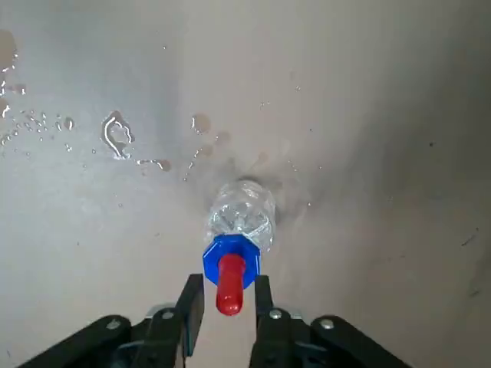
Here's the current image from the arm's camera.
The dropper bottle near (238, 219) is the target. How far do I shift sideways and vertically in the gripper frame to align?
The in-plane displacement from the gripper axis to the dropper bottle near (238, 219) amounts to 0.3 cm to the right and 2.1 cm up.
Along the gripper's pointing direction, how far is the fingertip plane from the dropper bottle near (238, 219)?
The axial distance from the jaws to the dropper bottle near (238, 219) is 7.0 cm.
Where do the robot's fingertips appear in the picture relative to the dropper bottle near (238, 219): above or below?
The robot's fingertips appear below the dropper bottle near (238, 219) in the picture.
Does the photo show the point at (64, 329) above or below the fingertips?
The point at (64, 329) appears below the fingertips in the photo.
